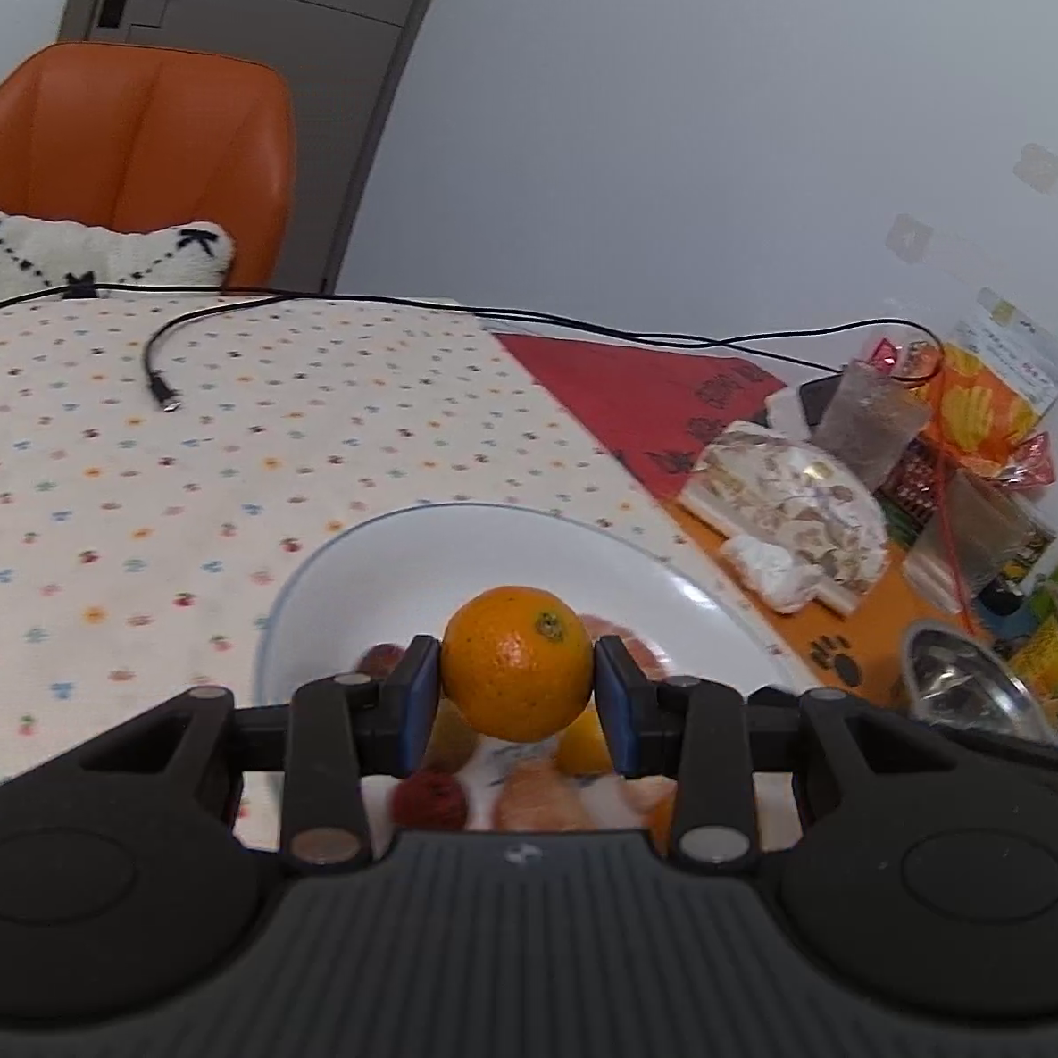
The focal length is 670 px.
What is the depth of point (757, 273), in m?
0.857
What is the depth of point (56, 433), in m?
0.265
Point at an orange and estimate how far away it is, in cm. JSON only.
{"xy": [514, 661], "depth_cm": 13.4}
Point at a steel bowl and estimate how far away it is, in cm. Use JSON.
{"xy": [955, 680], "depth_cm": 32.1}
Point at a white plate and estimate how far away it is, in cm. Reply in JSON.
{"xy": [395, 576], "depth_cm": 24.6}
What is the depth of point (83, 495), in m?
0.244
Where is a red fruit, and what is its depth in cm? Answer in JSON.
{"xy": [429, 802], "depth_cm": 17.7}
